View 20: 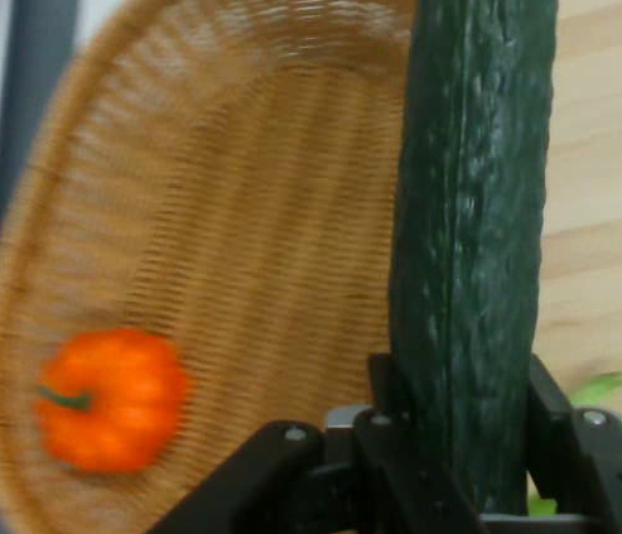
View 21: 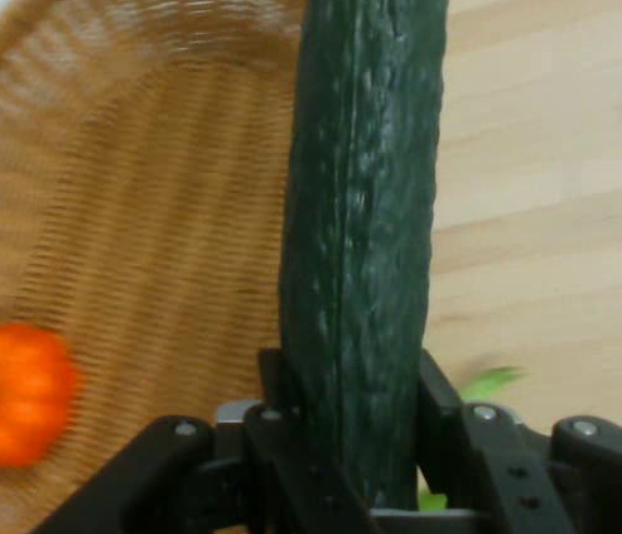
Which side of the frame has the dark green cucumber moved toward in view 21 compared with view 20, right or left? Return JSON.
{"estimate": "left"}
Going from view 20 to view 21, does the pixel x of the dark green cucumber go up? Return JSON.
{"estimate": "no"}
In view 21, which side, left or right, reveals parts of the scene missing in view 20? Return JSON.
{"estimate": "right"}
